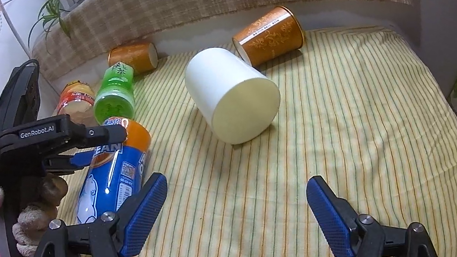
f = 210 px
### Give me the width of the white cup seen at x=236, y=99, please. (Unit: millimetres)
64

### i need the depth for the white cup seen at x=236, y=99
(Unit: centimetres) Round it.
17

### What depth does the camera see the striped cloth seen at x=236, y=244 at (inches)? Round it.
6

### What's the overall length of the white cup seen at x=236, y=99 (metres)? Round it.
0.11

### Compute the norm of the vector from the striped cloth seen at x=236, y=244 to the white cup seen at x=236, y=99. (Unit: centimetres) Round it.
13

